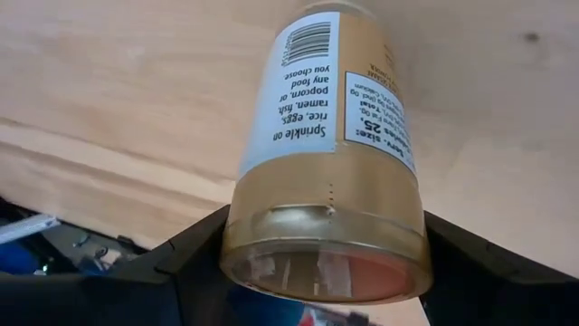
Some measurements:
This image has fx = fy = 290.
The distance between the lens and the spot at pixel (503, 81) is 149 mm.
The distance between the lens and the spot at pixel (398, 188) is 75 mm.
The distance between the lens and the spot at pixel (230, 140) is 243 mm.
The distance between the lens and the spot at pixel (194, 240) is 73 mm.
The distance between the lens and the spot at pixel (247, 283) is 90 mm.
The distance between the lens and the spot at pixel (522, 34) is 133 mm.
